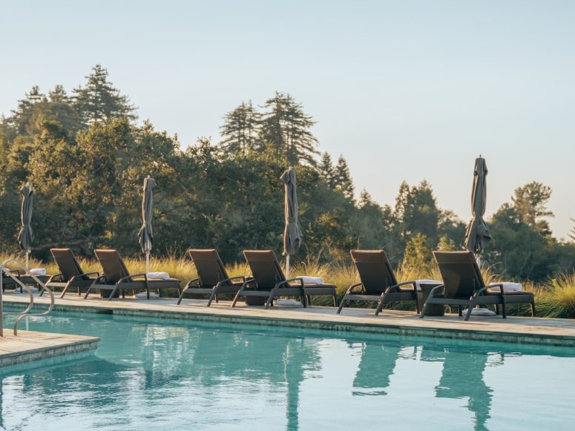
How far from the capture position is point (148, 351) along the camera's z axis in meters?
9.77

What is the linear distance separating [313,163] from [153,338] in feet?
168

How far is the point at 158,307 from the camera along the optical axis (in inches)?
524

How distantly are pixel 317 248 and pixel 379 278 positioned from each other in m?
13.1

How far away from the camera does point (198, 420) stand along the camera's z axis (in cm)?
628

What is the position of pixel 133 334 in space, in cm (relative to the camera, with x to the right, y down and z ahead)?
(-200, 154, 1138)

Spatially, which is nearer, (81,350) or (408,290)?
(81,350)

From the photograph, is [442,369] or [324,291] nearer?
[442,369]

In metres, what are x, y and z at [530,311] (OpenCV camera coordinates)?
(3.43, 1.35, 12.84)

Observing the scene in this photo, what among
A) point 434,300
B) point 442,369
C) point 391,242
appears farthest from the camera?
point 391,242

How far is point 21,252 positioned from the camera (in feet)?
91.4

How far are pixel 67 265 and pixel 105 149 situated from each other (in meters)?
11.3

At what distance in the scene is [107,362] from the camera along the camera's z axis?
8983 mm

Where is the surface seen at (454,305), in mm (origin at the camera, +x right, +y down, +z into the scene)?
(2206, 1192, 11967)

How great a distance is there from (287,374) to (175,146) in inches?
785

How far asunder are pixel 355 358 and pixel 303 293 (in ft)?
13.2

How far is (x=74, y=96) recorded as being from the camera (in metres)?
58.2

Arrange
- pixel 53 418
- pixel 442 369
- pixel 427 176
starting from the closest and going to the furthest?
1. pixel 53 418
2. pixel 442 369
3. pixel 427 176

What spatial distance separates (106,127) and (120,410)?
69.8ft

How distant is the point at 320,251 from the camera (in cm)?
2519

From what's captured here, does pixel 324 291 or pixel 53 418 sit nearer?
pixel 53 418

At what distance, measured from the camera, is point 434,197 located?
74.7 meters

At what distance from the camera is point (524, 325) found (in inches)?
438
